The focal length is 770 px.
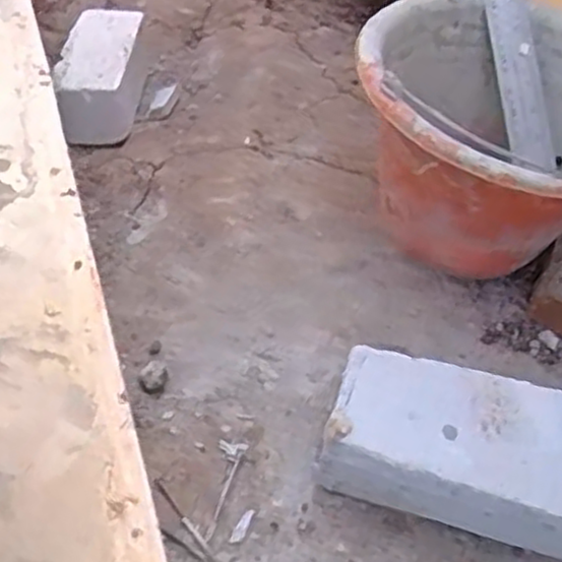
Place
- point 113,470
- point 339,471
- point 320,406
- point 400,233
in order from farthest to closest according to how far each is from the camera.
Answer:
point 400,233, point 320,406, point 339,471, point 113,470

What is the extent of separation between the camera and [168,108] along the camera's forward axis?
2.974 feet

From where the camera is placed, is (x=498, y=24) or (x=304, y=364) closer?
(x=304, y=364)

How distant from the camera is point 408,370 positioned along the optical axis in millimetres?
517

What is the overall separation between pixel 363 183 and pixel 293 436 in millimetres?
285

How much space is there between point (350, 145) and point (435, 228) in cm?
20.6

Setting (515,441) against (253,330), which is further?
(253,330)

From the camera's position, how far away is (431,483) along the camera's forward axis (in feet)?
1.567

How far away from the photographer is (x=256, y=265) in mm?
677

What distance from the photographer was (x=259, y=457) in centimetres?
55.6

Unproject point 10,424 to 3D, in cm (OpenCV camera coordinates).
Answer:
(-16.5, 8.7, 48.0)

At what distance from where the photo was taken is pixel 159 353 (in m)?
0.634

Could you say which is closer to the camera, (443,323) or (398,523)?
(398,523)

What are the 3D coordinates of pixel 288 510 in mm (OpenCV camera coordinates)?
(5, 154, 523)

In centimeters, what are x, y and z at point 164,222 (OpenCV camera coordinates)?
(-10.9, -5.5, 73.0)

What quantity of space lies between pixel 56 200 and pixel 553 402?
40.0 centimetres

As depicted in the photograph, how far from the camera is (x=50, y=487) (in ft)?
1.486

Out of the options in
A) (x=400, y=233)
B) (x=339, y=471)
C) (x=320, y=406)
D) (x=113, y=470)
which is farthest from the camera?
(x=400, y=233)

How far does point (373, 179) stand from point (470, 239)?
163mm

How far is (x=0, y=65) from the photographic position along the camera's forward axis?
0.769 metres

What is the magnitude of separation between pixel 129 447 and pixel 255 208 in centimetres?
30.2

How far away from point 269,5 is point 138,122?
296mm

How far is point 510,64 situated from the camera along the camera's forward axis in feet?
2.182
